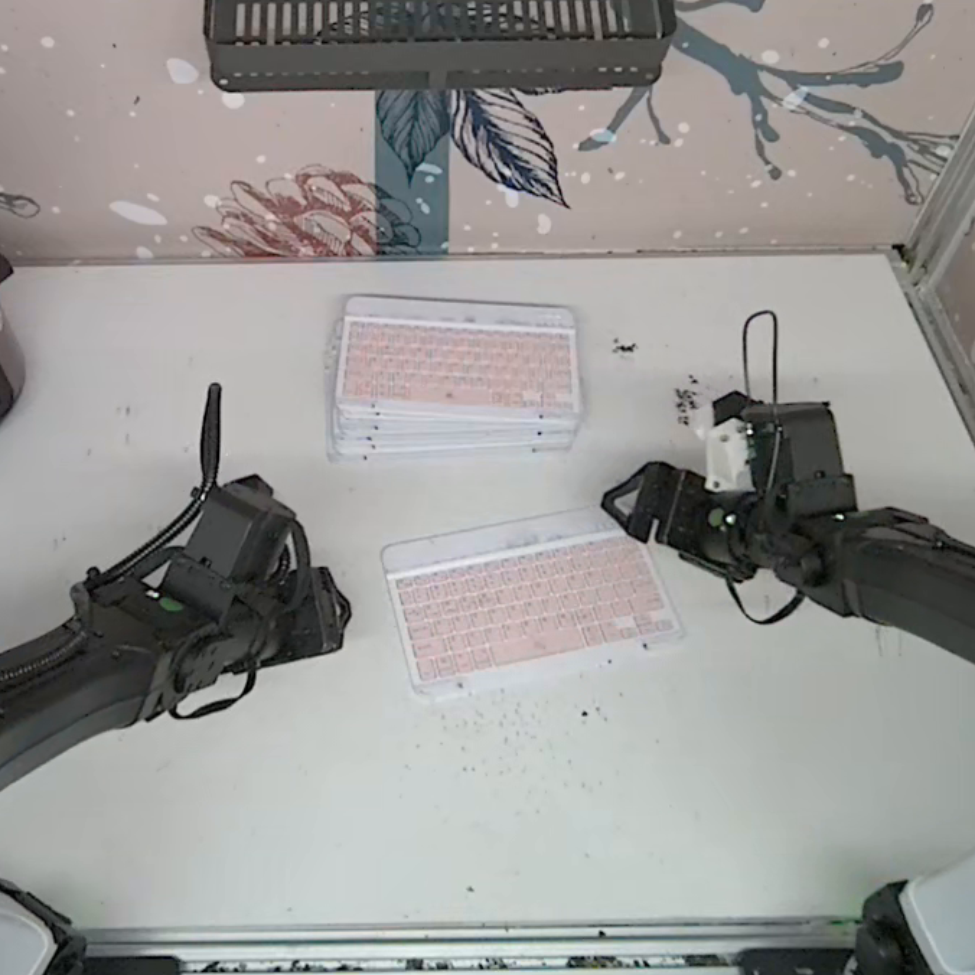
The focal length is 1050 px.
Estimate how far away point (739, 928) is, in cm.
80.8
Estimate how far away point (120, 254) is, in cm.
126.2
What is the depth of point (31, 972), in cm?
62.5
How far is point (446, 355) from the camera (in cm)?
109.6
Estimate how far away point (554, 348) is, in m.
1.10
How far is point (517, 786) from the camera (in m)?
0.86
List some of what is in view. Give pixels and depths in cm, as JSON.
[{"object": "middle yellow keyboard", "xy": [462, 440], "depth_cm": 105.8}, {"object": "black hanging basket", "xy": [283, 13], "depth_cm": 95.7}]
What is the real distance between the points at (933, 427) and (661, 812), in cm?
52.7
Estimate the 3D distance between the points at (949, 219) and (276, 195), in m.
0.78
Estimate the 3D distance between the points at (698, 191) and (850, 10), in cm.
25.0
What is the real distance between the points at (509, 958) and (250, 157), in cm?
81.8
